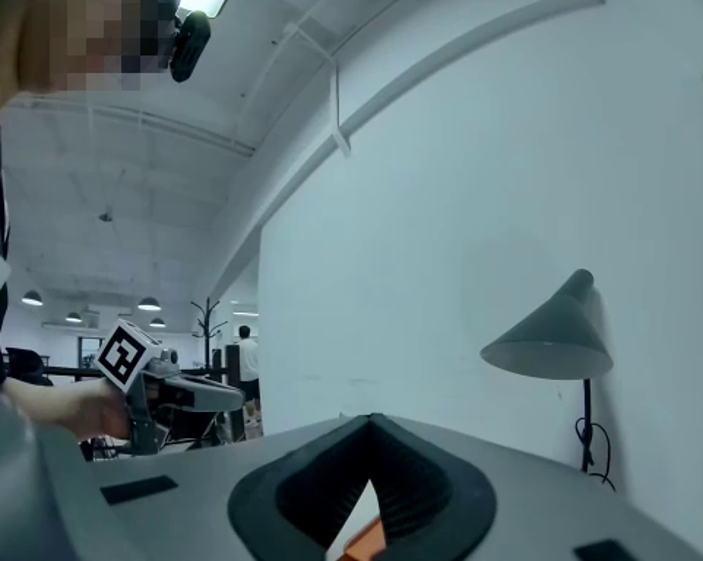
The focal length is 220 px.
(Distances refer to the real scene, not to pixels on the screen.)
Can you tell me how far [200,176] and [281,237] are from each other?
8.391ft

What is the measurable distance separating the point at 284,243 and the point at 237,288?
3317 millimetres

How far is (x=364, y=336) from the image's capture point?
703mm

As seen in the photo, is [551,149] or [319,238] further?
[319,238]

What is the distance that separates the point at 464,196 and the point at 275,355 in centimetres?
119.9

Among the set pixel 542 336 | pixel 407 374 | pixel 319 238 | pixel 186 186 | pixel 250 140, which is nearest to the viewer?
pixel 542 336

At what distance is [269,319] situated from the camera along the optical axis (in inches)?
52.54

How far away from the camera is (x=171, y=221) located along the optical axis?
3556mm

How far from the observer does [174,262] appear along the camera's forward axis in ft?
15.57

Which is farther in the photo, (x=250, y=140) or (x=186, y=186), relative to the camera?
(x=186, y=186)

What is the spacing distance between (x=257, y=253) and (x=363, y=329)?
70.67 inches

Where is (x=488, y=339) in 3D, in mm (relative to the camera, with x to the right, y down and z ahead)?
(302, 126, 420)

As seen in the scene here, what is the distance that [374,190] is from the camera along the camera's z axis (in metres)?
0.79

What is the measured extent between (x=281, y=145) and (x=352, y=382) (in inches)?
73.88

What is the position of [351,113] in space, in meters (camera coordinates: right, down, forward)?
(-0.012, -0.775, 0.912)

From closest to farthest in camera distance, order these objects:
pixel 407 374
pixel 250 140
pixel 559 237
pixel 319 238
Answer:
pixel 559 237
pixel 407 374
pixel 319 238
pixel 250 140

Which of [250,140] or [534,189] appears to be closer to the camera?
[534,189]

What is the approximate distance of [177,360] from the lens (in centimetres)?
26.6

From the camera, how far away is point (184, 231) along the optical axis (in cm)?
389.7

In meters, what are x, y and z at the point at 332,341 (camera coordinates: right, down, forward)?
(-0.075, 0.232, 0.827)

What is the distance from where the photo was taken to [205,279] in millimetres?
3928

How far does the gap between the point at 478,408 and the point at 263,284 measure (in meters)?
1.45

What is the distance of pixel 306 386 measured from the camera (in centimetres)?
92.4
